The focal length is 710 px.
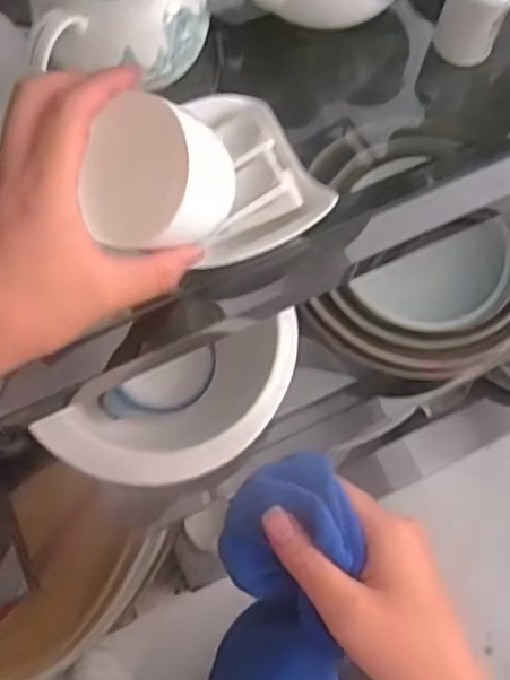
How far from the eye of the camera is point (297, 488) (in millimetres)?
355

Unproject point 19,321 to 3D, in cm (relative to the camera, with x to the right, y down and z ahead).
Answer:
(-10.0, -0.8, 30.6)

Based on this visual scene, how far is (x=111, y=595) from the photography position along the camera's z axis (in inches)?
46.45

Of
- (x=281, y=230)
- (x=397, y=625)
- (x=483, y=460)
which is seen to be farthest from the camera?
(x=483, y=460)

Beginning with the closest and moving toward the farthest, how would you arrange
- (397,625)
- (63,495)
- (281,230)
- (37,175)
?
(37,175), (397,625), (281,230), (63,495)

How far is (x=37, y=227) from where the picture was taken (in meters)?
0.298

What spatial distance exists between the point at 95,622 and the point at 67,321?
39.42 inches

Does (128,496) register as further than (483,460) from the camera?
No

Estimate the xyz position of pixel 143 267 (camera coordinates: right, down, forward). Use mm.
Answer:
(-51, -33, 323)

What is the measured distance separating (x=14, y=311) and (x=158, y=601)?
3.817ft

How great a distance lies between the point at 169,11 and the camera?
505 mm

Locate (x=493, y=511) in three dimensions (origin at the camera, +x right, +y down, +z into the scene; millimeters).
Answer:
(463, 331, 1398)

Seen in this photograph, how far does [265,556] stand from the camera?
1.181ft

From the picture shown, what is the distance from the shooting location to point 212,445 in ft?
2.312

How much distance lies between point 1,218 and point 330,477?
0.194 metres

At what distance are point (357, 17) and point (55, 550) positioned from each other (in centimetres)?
92.4

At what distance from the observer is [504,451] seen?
139.9cm

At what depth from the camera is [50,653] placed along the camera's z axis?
3.789ft

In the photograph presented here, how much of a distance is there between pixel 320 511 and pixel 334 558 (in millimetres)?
23

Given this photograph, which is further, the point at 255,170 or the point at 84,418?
the point at 84,418

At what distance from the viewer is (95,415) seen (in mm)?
707

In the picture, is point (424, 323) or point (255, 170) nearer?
point (255, 170)

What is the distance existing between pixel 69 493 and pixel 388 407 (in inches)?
20.75
